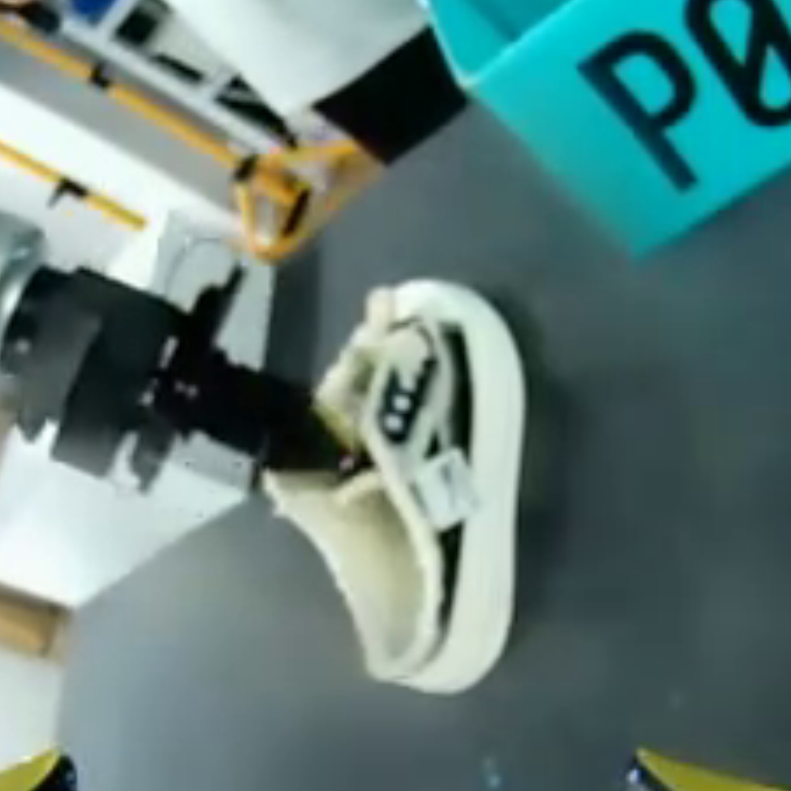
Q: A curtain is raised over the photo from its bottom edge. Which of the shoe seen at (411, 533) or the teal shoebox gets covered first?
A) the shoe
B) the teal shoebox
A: A) the shoe
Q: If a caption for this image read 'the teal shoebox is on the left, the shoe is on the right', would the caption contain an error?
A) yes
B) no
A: A) yes
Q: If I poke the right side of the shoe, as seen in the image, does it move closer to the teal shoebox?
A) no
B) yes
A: A) no
